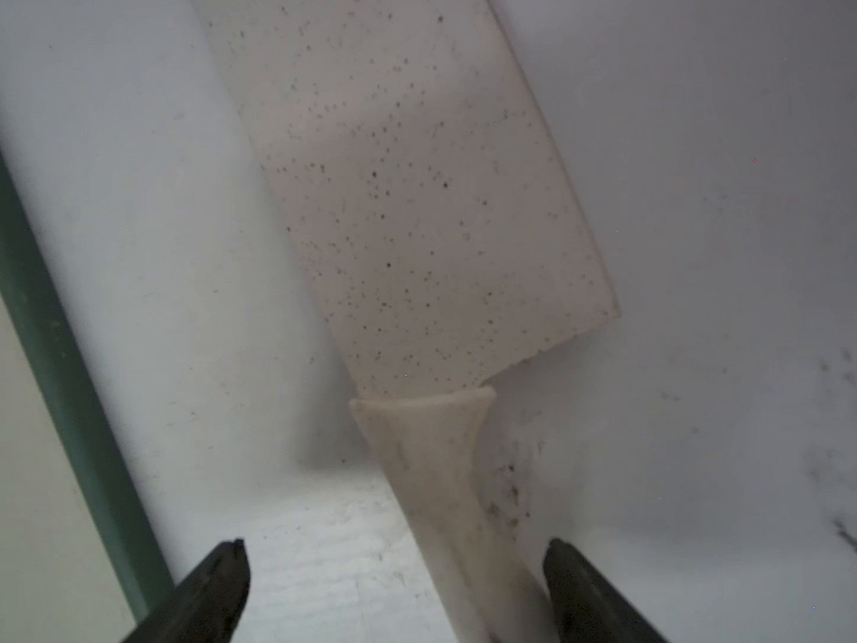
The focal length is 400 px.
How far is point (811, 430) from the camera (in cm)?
9.5
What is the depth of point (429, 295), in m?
0.103
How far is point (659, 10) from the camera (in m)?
0.091
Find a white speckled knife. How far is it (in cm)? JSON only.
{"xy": [408, 155], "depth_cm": 10.1}
